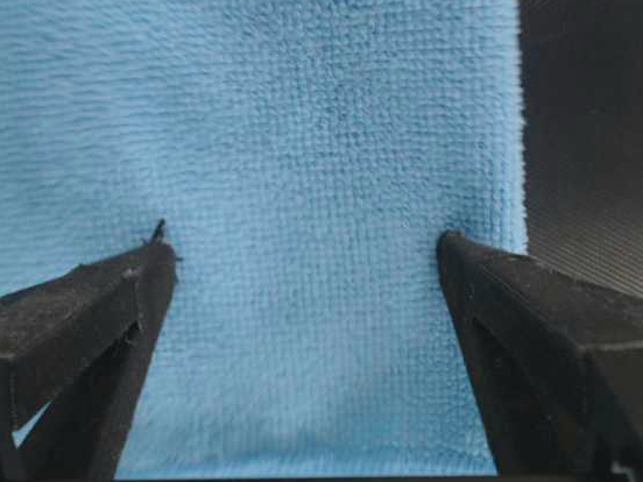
(1) how far away is the surface at 218,351 from the camera in this shot
Tell me briefly.
Solution: 169mm.
(2) camera to the blue towel near 312,122 distance pls
Tell me briefly.
Solution: Maybe 158mm.
(3) Compute the depth of the surface at 516,170 in camera coordinates. Answer in a sentence.
Solution: The surface at 516,170 sits about 161mm away.
(4) How much distance lies between the blue towel near 312,122 and the surface at 447,29, point to point? Tell me briefly.
Solution: About 34mm.
(5) How much distance separates the camera from the surface at 447,29? Tell me briefly.
Solution: Looks like 153mm.
(6) If you stretched a string from the surface at 280,366 straight to the surface at 419,243, how long would it be? Tell me briefly.
Solution: ~42mm
(7) i need the depth for the surface at 566,198
Tell me briefly.
Solution: 156mm or so.
(8) Could you estimate how far the surface at 640,37 is from the camera? Tell me briefly.
Solution: Roughly 148mm.
